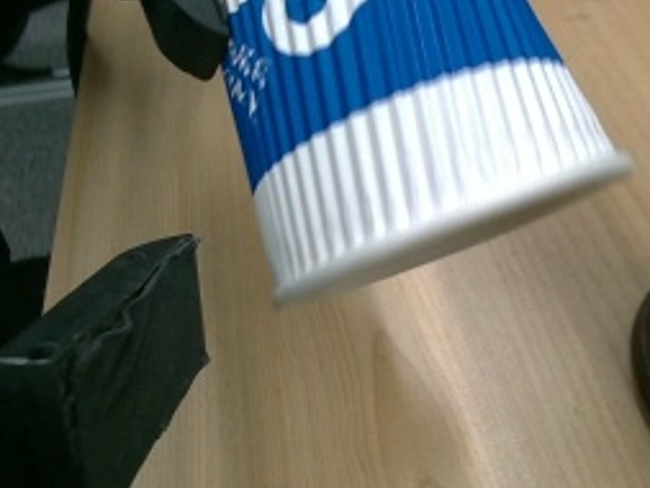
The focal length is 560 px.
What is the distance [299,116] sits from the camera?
3.91 inches

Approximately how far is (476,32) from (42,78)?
1.380 m

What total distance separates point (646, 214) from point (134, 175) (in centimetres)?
23.9

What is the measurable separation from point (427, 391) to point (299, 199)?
0.126 meters

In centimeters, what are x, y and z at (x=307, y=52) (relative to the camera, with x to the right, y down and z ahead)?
(-0.3, -3.4, 9.8)

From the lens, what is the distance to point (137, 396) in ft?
0.233

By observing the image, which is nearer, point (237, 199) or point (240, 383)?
point (240, 383)

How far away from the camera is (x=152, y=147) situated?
28.6 centimetres

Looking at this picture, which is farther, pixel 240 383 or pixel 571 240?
pixel 571 240

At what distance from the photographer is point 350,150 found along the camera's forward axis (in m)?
0.093

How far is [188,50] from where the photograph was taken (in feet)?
0.382

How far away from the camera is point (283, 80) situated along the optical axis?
101 millimetres

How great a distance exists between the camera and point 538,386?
198 millimetres

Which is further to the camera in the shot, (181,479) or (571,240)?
(571,240)

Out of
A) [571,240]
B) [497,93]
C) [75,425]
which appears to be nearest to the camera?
[75,425]

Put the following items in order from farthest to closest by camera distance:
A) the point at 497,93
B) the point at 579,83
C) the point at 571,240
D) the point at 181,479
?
the point at 579,83 > the point at 571,240 > the point at 181,479 > the point at 497,93

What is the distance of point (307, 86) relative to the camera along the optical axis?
9.8 cm

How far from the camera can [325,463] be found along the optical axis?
0.191 metres

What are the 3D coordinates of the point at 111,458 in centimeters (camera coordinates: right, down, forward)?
(-2.3, 2.4, 6.6)

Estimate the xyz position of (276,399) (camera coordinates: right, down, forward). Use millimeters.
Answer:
(-17, 55, 205)

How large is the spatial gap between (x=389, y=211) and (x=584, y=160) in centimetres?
3.3

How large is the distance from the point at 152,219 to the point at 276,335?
0.083 meters

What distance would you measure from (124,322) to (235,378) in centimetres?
14.7
